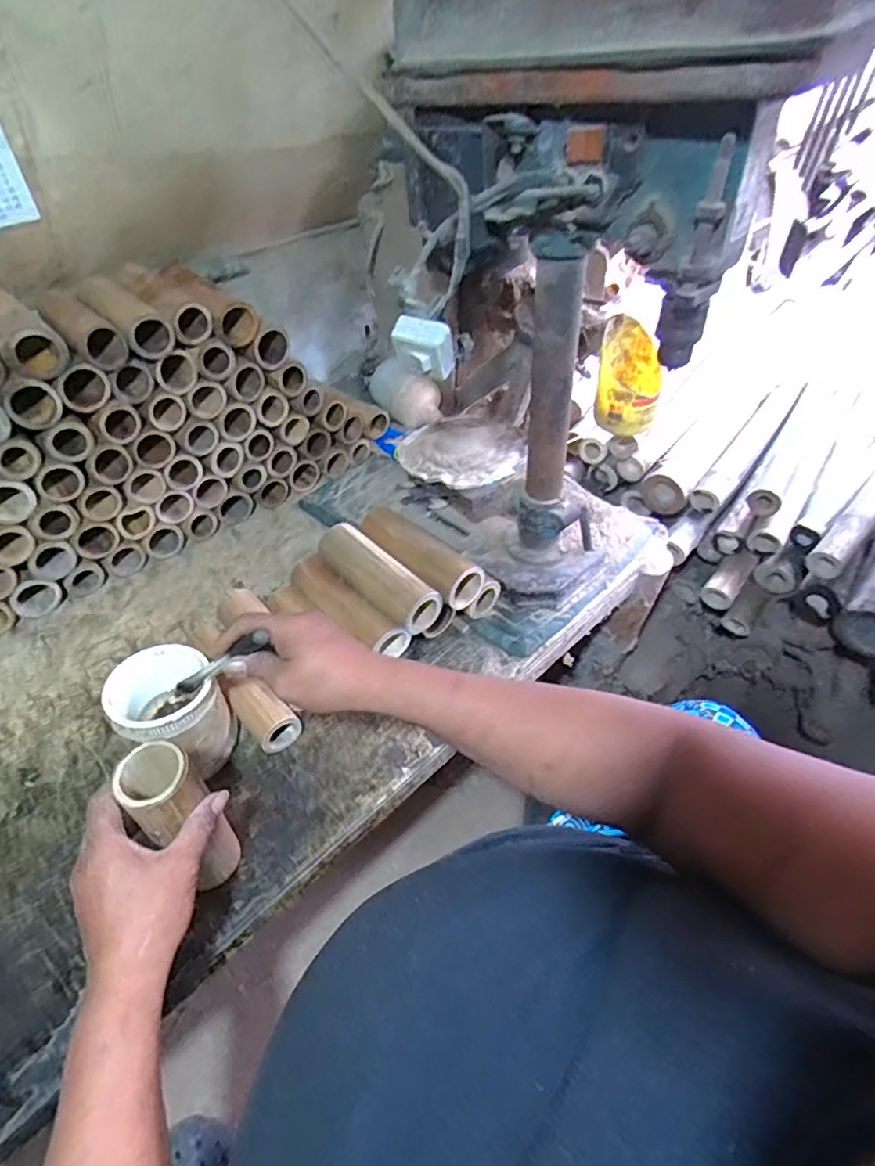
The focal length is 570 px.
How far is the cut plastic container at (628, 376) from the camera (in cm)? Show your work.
Opposite edges: (633, 317), (620, 438)
True size ≈ 17.7 cm
Apparent size = √((633 − 620)² + (438 − 317)²) = 122 px
Distance from the camera = focal length × true size ÷ apparent size = 570 × 17.7 ÷ 122 = 82.7 cm
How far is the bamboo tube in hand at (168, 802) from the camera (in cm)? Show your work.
Opposite edges: (128, 753), (232, 875)
True size ≈ 13.6 cm
Apparent size = √((232 − 128)² + (875 − 753)²) = 160 px
Distance from the camera = focal length × true size ÷ apparent size = 570 × 13.6 ÷ 160 = 48.5 cm
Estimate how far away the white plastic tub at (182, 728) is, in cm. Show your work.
Opposite edges: (105, 680), (236, 745)
True size ≈ 15.0 cm
Apparent size = √((236 − 105)² + (745 − 680)²) = 146 px
Distance from the camera = focal length × true size ÷ apparent size = 570 × 15.0 ÷ 146 = 58.6 cm
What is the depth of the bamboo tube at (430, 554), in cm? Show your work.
Opposite edges: (372, 510), (476, 598)
True size ≈ 17.3 cm
Apparent size = √((476 − 372)² + (598 − 510)²) = 136 px
Distance from the camera = focal length × true size ÷ apparent size = 570 × 17.3 ÷ 136 = 72.5 cm
